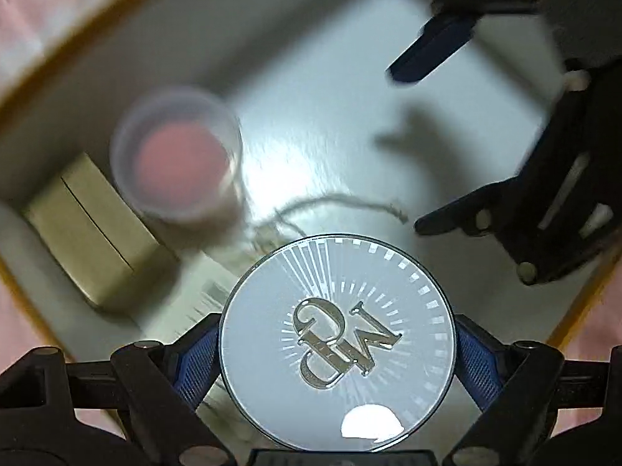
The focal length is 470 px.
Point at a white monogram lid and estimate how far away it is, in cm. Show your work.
Location: (337, 346)
Endpoints: (220, 342), (455, 342)
Size in the image = 455 − 220 = 235 px
Physical size ≈ 6.6 cm
Depth = focal length × physical size ÷ size in the image = 470 × 6.6 ÷ 235 = 13.2 cm
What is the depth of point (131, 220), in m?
0.183
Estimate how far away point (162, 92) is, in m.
0.214
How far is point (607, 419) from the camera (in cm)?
6.3
